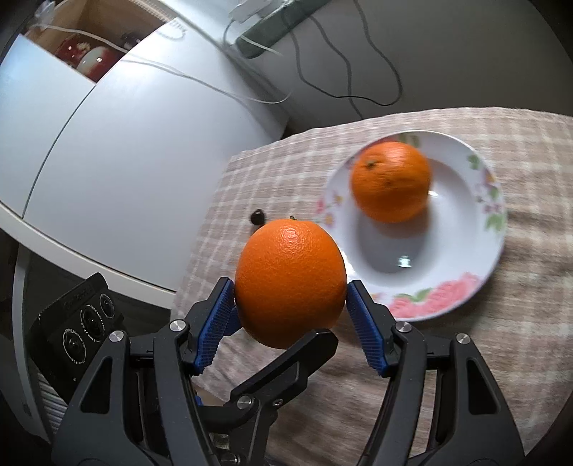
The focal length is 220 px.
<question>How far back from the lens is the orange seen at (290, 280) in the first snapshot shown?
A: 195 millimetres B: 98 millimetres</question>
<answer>B</answer>
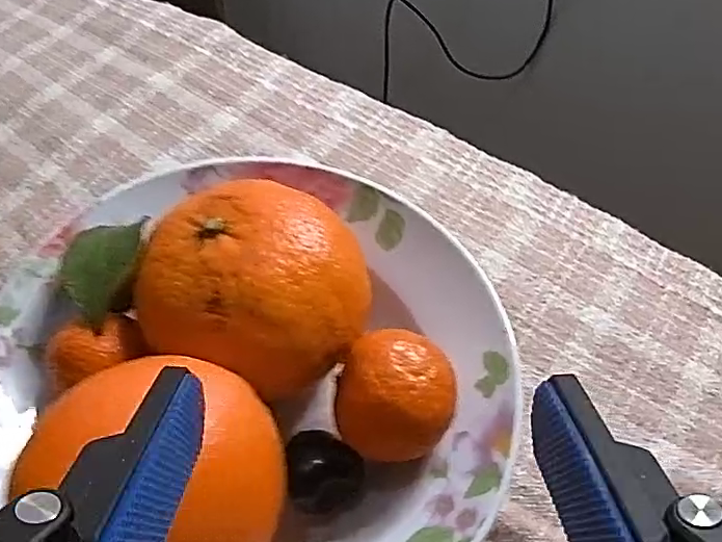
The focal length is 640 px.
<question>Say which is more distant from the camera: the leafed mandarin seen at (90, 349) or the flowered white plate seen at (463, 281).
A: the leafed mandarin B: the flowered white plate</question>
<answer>B</answer>
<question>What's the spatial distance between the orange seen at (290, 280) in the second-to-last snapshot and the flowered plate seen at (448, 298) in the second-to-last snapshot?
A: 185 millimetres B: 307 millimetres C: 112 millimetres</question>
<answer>C</answer>
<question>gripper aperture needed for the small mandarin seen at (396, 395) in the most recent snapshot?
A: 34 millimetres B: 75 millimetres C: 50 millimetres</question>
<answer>A</answer>
